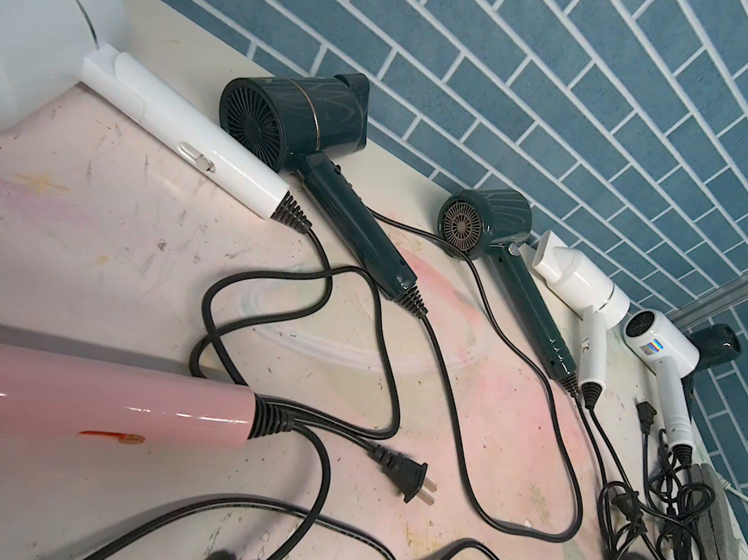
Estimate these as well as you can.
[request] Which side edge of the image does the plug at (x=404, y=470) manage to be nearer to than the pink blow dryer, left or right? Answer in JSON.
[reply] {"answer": "right"}
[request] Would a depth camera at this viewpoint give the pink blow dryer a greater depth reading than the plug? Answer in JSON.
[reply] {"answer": "no"}
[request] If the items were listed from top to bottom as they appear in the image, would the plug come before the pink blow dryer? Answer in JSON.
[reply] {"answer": "no"}
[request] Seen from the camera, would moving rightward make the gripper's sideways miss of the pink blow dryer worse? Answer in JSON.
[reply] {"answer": "yes"}
